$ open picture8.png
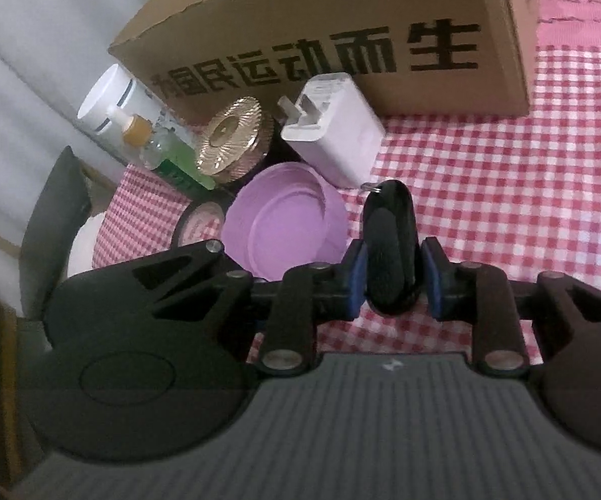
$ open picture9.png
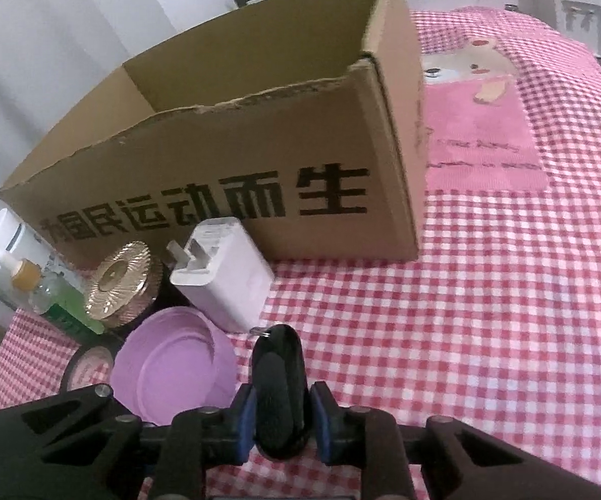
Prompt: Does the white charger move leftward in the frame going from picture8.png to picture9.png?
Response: yes

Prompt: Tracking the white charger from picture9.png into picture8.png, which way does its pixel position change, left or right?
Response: right

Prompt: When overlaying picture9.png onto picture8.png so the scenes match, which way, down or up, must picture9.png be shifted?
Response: up

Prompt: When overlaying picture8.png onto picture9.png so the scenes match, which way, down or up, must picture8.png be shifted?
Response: down

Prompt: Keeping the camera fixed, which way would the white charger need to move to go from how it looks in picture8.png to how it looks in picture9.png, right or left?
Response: left

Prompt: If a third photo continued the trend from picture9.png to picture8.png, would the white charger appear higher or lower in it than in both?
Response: higher

